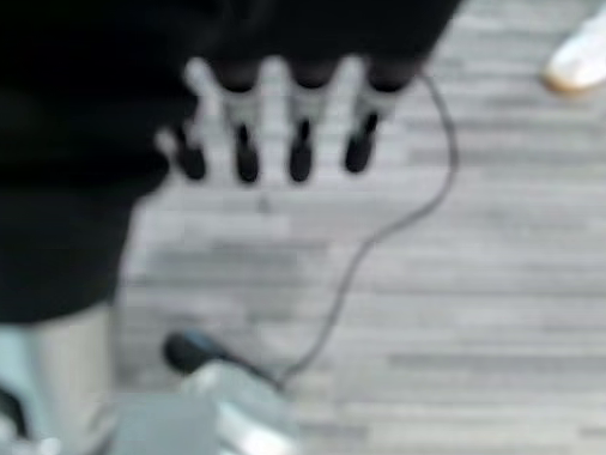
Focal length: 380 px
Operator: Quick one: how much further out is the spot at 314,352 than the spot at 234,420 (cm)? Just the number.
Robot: 31.7
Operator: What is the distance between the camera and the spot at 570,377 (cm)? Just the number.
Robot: 63.0
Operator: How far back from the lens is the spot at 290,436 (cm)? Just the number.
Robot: 31.9
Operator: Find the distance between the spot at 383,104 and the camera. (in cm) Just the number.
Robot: 13.1
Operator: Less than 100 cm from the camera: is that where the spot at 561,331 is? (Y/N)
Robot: Y
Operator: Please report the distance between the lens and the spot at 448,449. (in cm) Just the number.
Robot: 58.1
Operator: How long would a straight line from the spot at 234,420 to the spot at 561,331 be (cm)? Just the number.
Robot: 60.5
